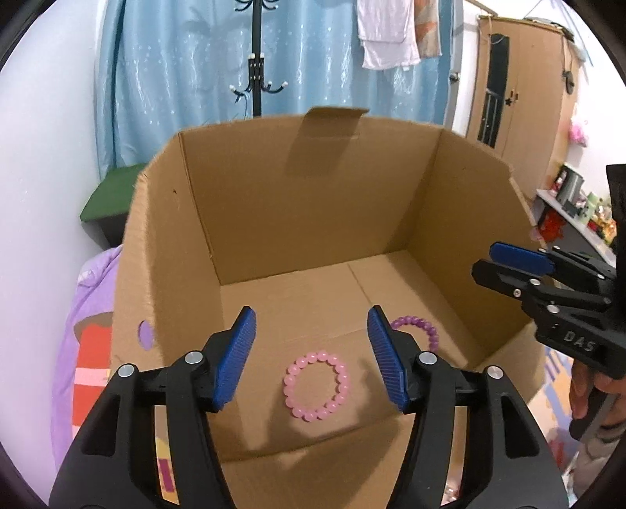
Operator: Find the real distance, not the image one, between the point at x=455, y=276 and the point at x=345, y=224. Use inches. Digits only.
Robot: 6.6
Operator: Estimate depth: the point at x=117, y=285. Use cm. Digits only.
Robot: 10.4
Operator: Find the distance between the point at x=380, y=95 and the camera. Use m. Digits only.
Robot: 1.032
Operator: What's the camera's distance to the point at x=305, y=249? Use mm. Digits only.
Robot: 317
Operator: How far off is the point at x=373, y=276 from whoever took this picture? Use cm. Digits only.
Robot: 34.0
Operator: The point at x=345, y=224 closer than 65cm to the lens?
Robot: yes
